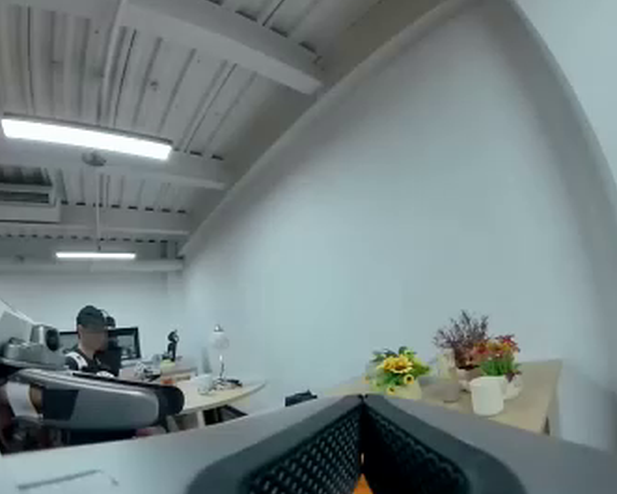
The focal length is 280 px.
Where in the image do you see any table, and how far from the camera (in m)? 528,388, 0.64 m
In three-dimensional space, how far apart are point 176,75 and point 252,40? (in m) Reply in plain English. Around 0.88 m.
